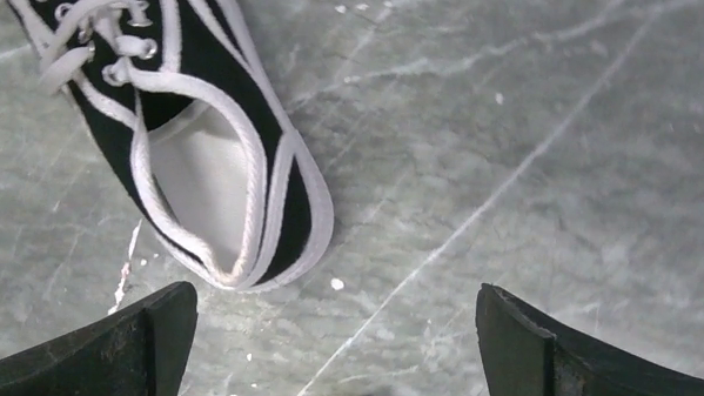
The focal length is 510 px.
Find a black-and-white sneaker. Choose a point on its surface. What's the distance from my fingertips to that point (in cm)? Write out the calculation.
Where the fingertips would meet: at (335, 296), depth: about 14.9 cm
Black-and-white sneaker: at (132, 20), depth: about 20.7 cm
Ahead = object depth - fingertip depth = 20.7 - 14.9 = 5.8 cm
Right of the fingertips: about -8.5 cm
Down from the fingertips: about -10.5 cm
Straight-line distance = sqrt(ahead^2 + right^2 + down^2) = sqrt(5.8^2 + (-8.5)^2 + (-10.5)^2) = 14.7 cm
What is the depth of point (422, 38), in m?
0.26
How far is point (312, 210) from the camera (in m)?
0.23
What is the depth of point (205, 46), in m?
0.21
